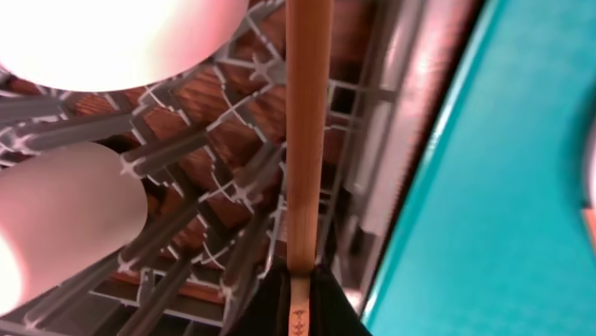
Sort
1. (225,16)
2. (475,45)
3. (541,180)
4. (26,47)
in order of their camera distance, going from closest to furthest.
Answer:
1. (26,47)
2. (225,16)
3. (475,45)
4. (541,180)

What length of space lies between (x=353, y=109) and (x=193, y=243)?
0.16m

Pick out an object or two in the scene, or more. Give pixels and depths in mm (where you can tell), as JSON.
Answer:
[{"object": "chopstick", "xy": [306, 139], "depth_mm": 68}, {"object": "pink bowl", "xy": [120, 35], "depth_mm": 103}, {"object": "lattice", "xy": [224, 187]}]

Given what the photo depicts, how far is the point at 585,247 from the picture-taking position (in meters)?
0.22

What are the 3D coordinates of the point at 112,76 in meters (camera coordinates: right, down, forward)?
(-0.067, -0.033, 0.111)

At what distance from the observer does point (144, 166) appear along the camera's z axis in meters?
0.15

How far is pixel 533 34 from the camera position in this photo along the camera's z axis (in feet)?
0.61

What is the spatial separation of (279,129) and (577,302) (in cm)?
26.3

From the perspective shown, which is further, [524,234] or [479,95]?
[524,234]

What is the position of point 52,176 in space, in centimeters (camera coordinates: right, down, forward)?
(-13.7, 0.5, 17.2)

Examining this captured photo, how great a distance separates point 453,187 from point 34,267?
0.25 m

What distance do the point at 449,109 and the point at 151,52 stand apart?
0.575 feet

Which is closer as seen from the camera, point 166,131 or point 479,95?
point 479,95

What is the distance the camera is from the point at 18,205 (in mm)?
152

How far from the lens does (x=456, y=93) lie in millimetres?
197

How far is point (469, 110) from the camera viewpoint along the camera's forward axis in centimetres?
20.2

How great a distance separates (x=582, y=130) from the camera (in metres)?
0.20

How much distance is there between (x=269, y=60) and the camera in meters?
0.20
